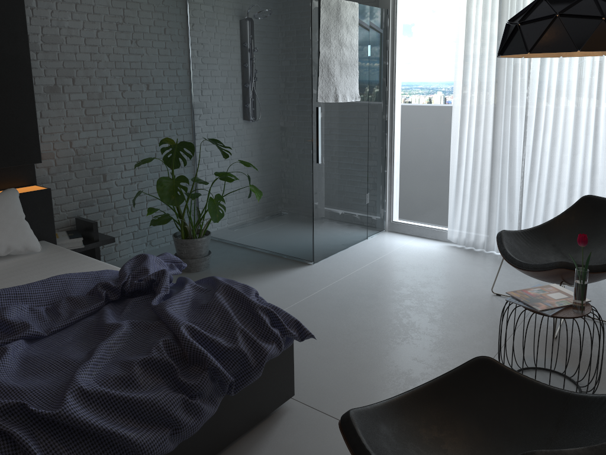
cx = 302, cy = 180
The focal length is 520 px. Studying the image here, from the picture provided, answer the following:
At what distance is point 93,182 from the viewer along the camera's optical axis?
4.17m

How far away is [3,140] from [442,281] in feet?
10.5

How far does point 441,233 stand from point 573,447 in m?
3.31

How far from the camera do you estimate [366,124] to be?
4.69 m

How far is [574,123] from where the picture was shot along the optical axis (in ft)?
12.8

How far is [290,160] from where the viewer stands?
4238 mm

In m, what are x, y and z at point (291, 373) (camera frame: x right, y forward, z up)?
(-0.05, 2.40, -0.88)

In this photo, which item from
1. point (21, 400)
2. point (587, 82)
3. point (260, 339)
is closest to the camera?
point (21, 400)

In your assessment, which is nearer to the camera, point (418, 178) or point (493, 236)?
point (493, 236)

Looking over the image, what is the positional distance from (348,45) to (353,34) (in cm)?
12

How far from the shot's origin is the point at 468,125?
14.5 ft

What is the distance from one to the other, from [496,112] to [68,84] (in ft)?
11.0

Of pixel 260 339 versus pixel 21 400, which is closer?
pixel 21 400

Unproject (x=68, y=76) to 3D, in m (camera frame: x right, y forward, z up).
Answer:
(-1.76, 3.92, 0.78)

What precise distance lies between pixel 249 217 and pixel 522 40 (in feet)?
9.86

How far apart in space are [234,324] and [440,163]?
3.26 m

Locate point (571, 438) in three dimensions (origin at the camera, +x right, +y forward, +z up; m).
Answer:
(0.82, 1.59, -0.78)

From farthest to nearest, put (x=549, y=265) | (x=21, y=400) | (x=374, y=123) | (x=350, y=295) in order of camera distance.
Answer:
(x=374, y=123)
(x=350, y=295)
(x=549, y=265)
(x=21, y=400)

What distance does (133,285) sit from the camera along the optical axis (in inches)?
91.1

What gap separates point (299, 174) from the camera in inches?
166

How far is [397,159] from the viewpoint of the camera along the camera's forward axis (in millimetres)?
5050

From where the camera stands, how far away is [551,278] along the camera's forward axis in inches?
119
